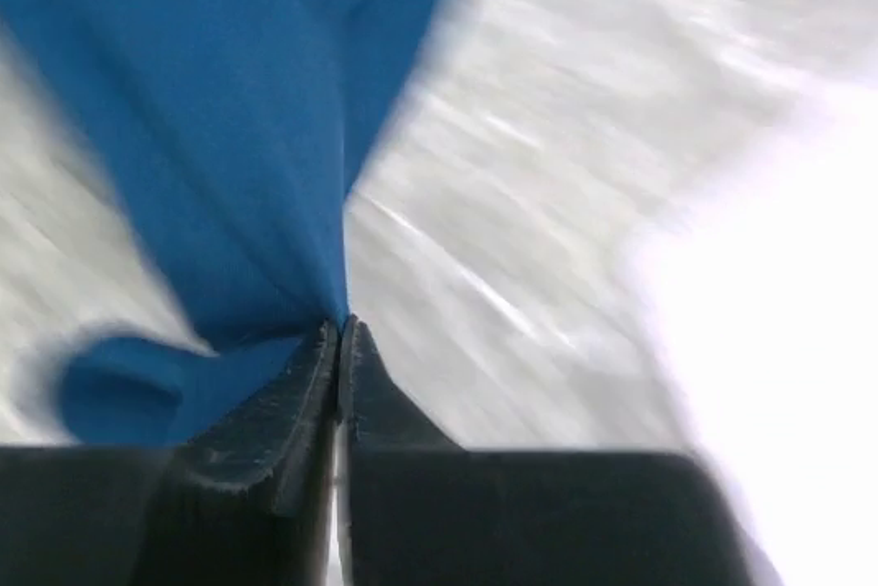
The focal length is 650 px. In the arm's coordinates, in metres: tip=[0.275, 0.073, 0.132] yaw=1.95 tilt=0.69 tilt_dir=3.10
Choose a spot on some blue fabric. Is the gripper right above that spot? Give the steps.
Blue fabric: at (222, 18)
Going straight down, the gripper lands at: (265, 236)
Gap right in the picture ≈ -0.008 m
Gap up in the picture ≈ 0.080 m
Picture right, in the arm's axes = (cos(yaw), sin(yaw)) = (cos(1.95), sin(1.95)) = (-0.370, 0.929)
Picture up, in the arm's axes = (-sin(yaw), cos(yaw)) = (-0.929, -0.370)
Move = gap right · picture right + gap up · picture up = -0.008 · (-0.370, 0.929) + 0.080 · (-0.929, -0.370) = (-0.071, -0.037) m
Goal = tip + move = (0.275, 0.073) + (-0.071, -0.037) = (0.204, 0.036) m
Distance to move = √((-0.071)² + (-0.037)²) = 0.080 m
Lined up (within 0.02 m)? 0.080 ≥ 0.02, so no
